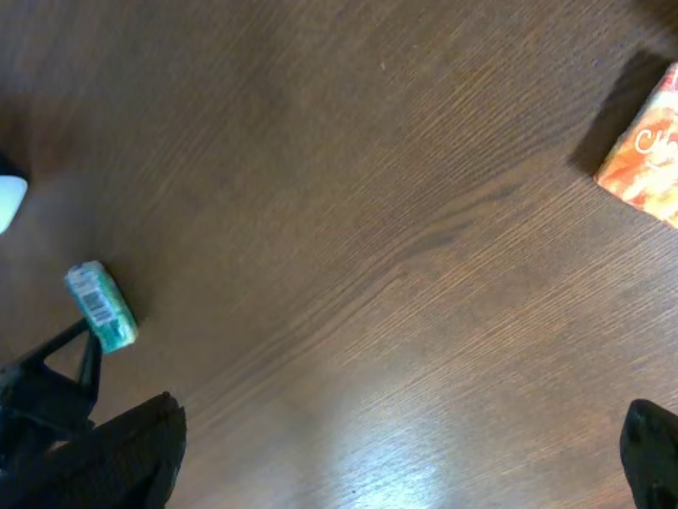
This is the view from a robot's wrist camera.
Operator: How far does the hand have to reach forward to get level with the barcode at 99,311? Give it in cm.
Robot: 26.6 cm
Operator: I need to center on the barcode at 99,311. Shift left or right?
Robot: left
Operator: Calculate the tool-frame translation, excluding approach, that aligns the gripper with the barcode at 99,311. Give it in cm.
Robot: left: 26.5 cm, down: 14.0 cm
